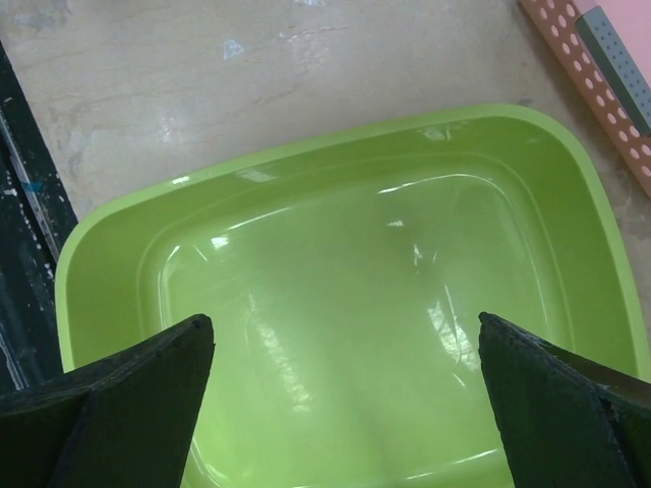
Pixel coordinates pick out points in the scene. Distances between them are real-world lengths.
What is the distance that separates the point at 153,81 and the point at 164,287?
168mm

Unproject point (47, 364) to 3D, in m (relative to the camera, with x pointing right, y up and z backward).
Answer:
(-0.235, -0.102, -0.384)

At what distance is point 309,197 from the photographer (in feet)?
1.138

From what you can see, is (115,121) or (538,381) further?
(115,121)

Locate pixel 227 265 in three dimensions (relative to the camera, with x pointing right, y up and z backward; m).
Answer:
(-0.079, -0.018, -0.361)

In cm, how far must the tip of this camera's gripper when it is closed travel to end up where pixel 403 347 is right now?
20.9

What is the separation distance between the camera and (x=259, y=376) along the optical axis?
1.177 feet

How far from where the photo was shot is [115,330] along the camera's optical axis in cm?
33.4

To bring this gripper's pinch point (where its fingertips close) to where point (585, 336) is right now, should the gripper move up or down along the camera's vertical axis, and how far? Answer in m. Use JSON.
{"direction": "down", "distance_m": 0.036}

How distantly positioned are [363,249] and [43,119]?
29.3cm

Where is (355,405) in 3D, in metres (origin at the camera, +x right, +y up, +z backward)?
(0.024, -0.128, -0.348)

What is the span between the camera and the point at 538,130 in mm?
253

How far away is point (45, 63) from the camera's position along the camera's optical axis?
15.14 inches

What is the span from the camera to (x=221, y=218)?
351 millimetres

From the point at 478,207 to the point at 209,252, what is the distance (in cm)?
21.6

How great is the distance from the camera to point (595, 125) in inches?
12.59

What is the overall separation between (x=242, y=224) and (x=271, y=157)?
97mm

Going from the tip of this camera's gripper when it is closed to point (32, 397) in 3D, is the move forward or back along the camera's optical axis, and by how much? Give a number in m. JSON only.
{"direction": "back", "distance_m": 0.066}

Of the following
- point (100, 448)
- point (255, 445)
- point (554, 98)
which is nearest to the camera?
point (100, 448)

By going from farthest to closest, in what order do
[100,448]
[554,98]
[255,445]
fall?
1. [255,445]
2. [554,98]
3. [100,448]

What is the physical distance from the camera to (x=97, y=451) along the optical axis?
82mm

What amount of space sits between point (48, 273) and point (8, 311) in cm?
4.8

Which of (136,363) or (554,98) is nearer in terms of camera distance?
(136,363)

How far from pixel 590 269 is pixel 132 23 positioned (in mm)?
396

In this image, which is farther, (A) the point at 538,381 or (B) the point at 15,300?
(B) the point at 15,300

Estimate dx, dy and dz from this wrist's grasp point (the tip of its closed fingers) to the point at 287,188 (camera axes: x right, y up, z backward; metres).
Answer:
(-0.034, 0.069, -0.180)

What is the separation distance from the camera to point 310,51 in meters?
0.350
